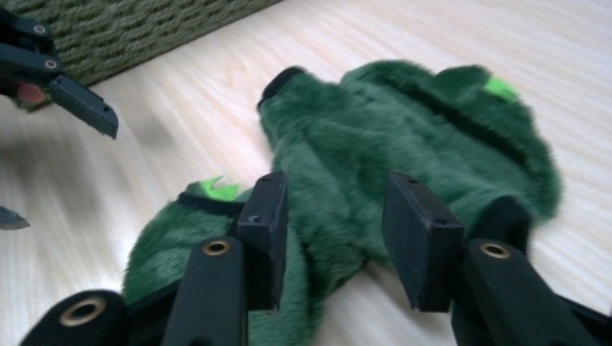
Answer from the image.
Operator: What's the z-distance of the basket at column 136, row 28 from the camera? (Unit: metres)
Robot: 0.278 metres.
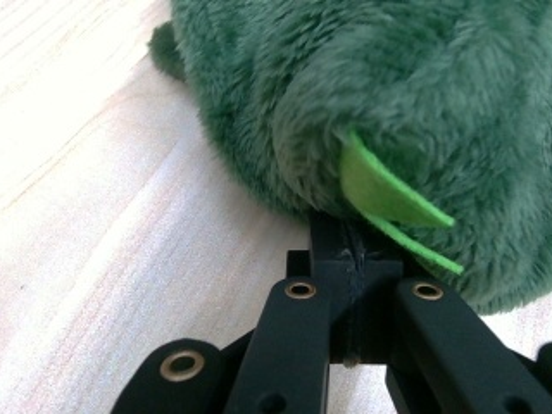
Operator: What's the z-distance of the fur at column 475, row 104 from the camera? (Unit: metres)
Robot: 0.076 metres.
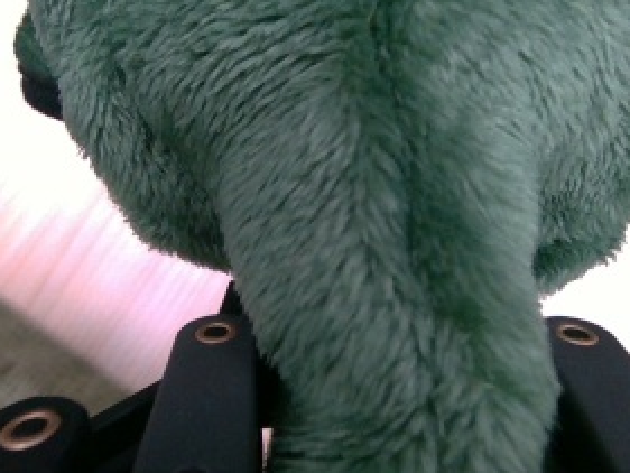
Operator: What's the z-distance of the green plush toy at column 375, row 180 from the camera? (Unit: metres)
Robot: 0.064 metres.
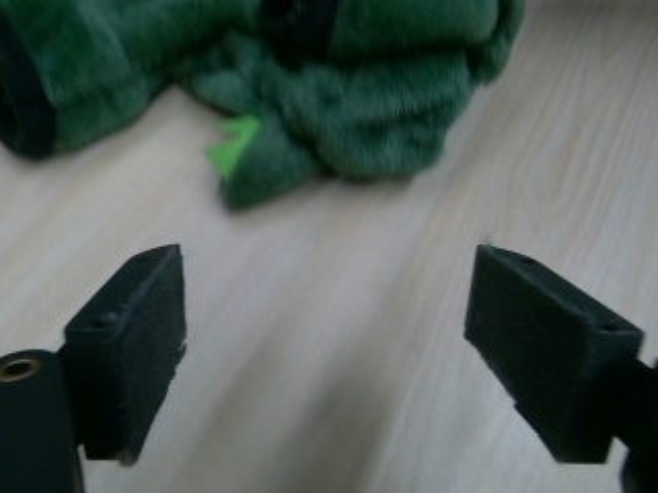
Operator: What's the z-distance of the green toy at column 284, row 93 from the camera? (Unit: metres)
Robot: 0.155 metres.
